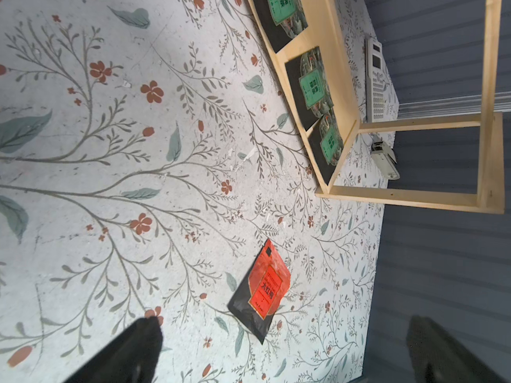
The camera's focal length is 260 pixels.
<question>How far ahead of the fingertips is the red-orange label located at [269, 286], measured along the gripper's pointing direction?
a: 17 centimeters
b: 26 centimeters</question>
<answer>a</answer>
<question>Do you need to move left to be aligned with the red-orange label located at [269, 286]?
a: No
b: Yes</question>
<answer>b</answer>
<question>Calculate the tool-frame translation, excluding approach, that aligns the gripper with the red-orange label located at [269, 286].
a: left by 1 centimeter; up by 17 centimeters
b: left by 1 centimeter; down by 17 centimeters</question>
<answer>b</answer>
